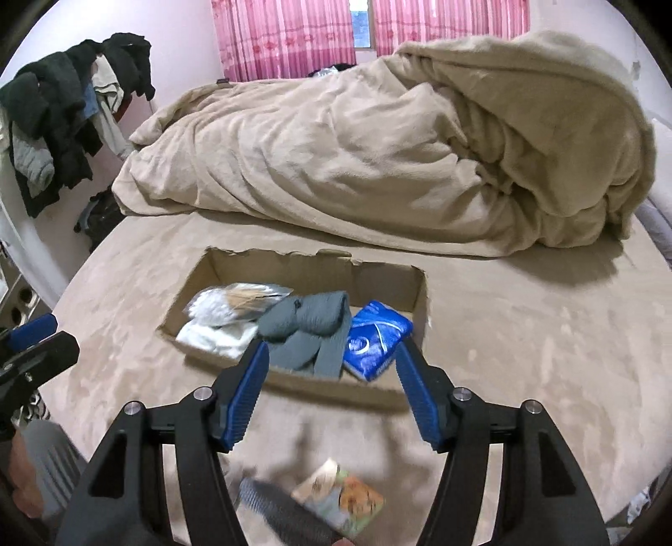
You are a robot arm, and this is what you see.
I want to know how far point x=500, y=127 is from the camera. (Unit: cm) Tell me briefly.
It's 25.7 centimetres away.
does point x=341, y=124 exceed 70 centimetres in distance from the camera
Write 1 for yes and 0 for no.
0
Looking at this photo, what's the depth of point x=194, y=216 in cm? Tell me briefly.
I'd estimate 47.3 centimetres.
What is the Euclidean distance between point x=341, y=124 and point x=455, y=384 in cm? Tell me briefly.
roughly 35.0 centimetres
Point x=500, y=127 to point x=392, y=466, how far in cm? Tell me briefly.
I get 41.9 centimetres.
